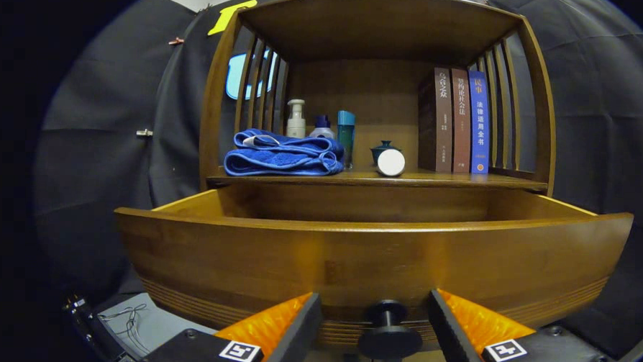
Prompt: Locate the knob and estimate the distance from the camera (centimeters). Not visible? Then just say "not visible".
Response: (389, 335), 10 centimeters

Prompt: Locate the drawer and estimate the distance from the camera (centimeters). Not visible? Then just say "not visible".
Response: (370, 260), 13 centimeters

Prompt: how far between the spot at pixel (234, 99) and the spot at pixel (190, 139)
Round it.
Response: 35 centimeters

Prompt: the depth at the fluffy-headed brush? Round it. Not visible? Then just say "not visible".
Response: not visible

